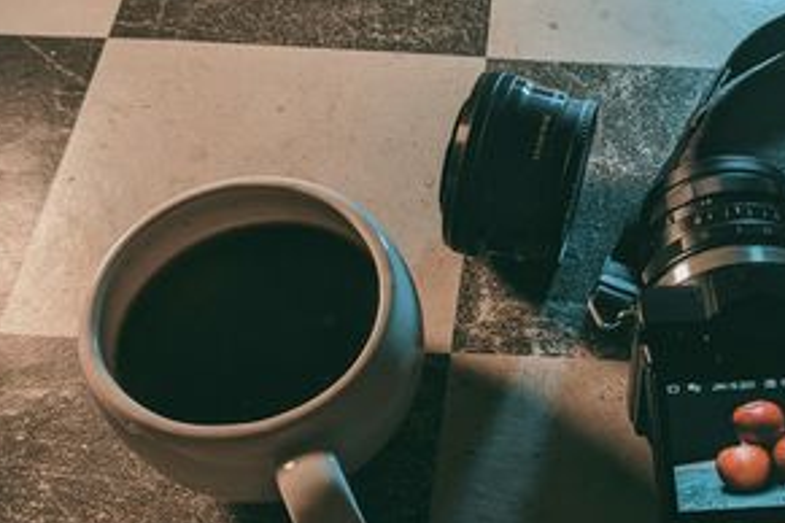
What's the camera lens at (x=513, y=168)'s width, in centimeters? Roughly is fine.
About 6 cm
Depth of the white ceramic mug from the viewer, in centimeters? Roughly is fine.
About 39 cm
distance from camera to the camera lens at (x=513, y=168), in centimeters? Roughly is fine.
About 48 cm
